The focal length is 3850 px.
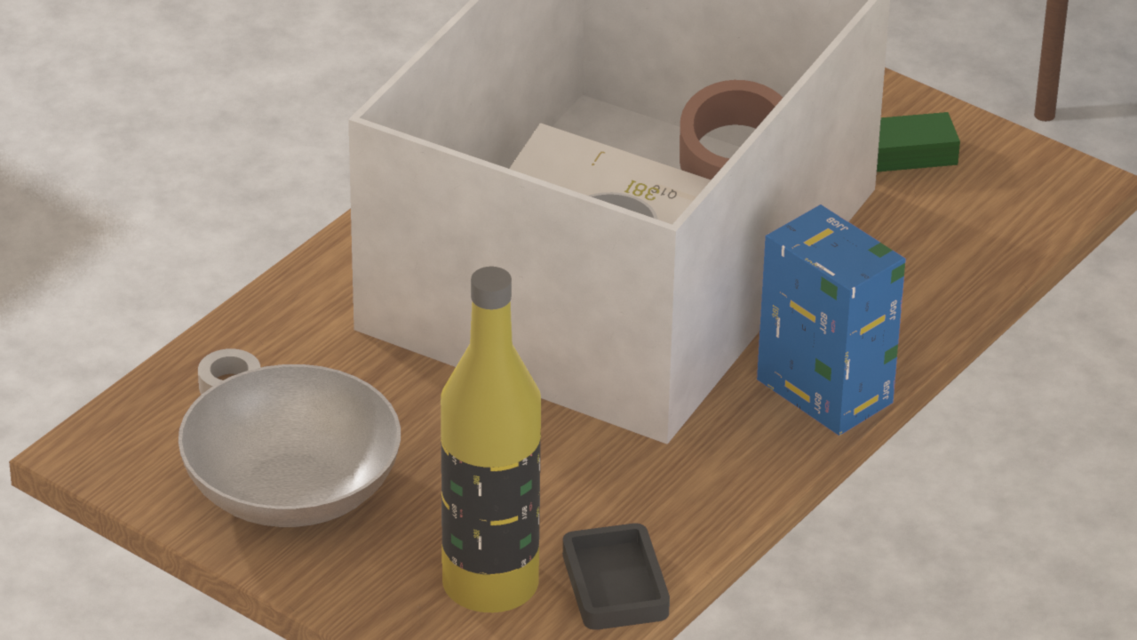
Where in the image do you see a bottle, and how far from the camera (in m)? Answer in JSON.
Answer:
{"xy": [490, 460], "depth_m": 2.904}

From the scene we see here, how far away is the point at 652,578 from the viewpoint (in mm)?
3020

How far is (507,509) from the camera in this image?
9.638ft

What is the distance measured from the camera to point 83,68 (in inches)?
203.21

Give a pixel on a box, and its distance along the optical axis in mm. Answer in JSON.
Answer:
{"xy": [830, 318], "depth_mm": 3112}

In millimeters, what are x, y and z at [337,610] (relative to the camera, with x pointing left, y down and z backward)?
(180, 226, -3002)

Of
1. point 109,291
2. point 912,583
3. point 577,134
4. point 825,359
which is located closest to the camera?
point 825,359

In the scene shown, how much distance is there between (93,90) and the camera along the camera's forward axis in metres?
5.122

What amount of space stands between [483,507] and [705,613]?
4.747 feet

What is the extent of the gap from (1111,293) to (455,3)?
104.3cm

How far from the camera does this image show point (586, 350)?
10.324 ft

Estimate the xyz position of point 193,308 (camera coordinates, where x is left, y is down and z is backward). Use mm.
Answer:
(464, -14, -4765)

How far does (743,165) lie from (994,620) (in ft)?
4.475

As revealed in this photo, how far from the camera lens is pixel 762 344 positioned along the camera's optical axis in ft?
10.494

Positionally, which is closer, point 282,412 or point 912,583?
point 282,412

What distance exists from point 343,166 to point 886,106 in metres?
1.575

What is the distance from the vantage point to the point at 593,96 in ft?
11.587

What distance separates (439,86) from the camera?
3254 millimetres

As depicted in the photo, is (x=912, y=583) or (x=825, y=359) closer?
(x=825, y=359)
